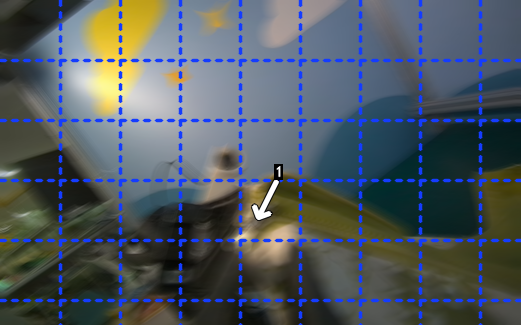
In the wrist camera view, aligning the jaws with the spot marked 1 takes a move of 1 millimetre to the left and 10 millimetres up.
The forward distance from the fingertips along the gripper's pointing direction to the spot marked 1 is 14 millimetres.
